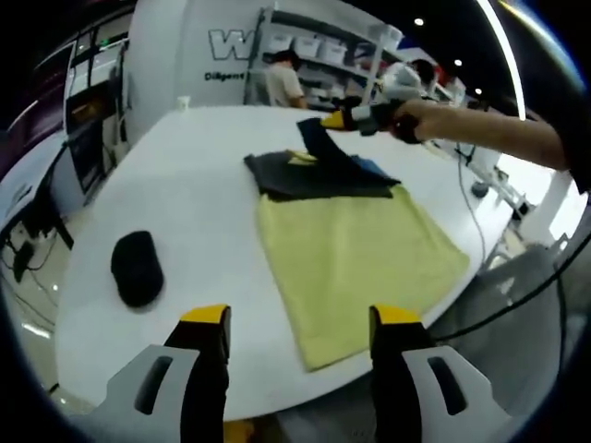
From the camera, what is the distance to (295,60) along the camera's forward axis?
1208mm

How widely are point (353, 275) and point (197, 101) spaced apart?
8.945 feet

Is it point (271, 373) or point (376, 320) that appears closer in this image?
point (376, 320)

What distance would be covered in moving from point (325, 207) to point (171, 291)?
0.846 feet

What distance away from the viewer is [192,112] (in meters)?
0.74

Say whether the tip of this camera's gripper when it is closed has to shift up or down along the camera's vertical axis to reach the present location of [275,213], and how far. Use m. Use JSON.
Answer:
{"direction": "up", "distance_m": 0.065}

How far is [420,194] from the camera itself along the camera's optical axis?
1.560ft

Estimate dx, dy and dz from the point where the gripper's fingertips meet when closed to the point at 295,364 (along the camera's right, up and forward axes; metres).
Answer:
(-0.002, -0.078, 0.023)

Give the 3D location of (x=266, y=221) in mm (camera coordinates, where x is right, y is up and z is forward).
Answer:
(-48, 4, 274)

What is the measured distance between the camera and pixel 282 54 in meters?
1.14

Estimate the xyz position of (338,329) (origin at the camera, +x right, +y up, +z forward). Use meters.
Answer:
(0.039, -0.108, 0.178)

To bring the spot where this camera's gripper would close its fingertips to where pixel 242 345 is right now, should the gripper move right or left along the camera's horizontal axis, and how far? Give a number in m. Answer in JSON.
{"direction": "left", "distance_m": 0.051}

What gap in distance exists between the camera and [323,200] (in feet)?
1.11

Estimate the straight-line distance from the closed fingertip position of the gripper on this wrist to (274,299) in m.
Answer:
0.08

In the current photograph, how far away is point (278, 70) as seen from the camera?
42.68 inches

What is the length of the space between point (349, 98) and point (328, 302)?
2.97 meters

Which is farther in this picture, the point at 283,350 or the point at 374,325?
the point at 283,350

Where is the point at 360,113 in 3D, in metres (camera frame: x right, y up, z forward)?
(0.109, 0.201, 0.308)

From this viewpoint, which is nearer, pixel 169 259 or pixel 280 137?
pixel 169 259

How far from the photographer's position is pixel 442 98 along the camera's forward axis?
8.832 ft

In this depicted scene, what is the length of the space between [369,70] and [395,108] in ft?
9.37

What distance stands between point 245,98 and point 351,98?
1.51 m

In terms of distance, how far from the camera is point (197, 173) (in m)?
0.34

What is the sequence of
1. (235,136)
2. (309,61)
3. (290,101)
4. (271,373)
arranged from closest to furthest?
(271,373), (235,136), (290,101), (309,61)

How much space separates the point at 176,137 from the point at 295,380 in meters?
0.65

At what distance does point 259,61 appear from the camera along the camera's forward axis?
1517mm

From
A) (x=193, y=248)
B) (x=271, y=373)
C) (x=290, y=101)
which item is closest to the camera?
(x=271, y=373)
